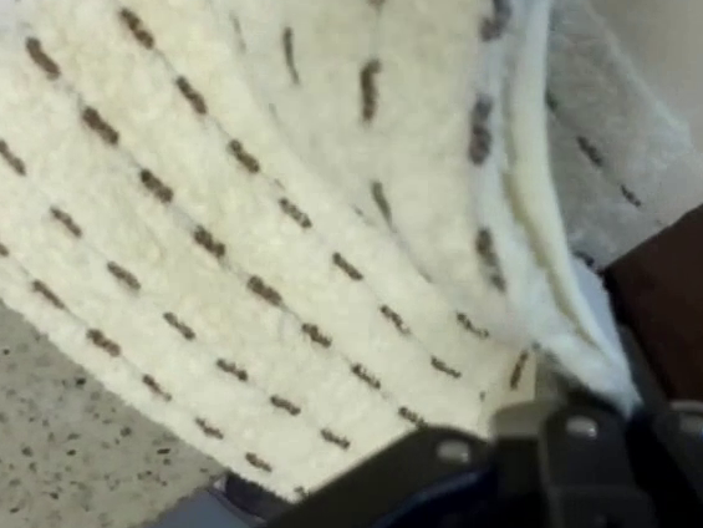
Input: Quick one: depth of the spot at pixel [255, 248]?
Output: 22cm
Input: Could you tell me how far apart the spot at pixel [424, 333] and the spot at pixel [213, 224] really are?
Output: 6cm
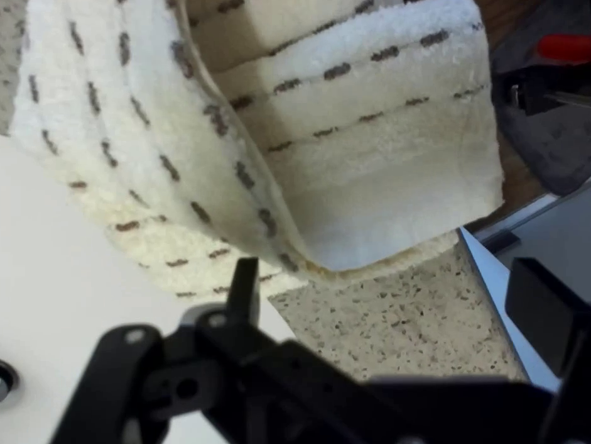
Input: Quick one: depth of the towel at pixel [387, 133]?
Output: 18cm
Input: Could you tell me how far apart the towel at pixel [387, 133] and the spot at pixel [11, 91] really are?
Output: 15cm
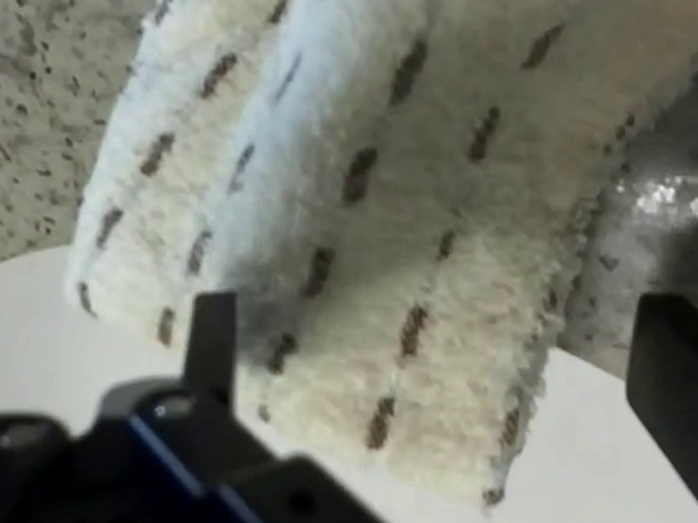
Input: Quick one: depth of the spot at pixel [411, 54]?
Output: 14cm
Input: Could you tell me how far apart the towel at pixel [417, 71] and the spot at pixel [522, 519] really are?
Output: 12cm
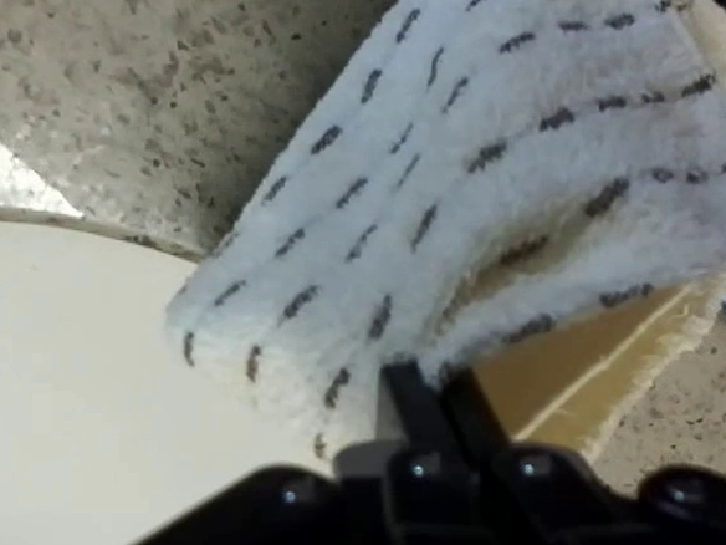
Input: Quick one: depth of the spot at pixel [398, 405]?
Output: 15cm
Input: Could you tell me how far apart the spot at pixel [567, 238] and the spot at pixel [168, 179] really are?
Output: 16cm
